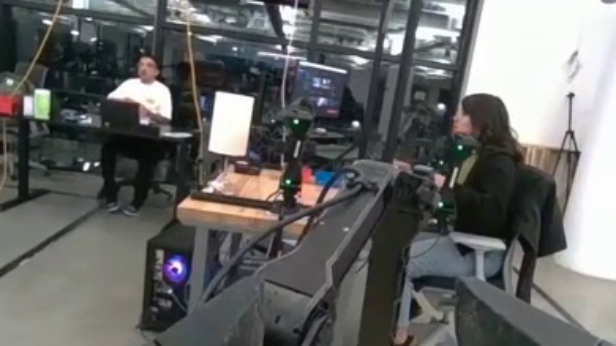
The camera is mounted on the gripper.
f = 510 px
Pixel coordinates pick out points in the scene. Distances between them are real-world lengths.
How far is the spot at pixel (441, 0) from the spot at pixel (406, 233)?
I'd say 510 centimetres.

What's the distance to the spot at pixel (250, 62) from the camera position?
505 centimetres from the camera.

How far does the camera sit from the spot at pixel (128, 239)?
About 383 centimetres from the camera.

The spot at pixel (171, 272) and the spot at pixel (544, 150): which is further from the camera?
That would be the spot at pixel (544, 150).

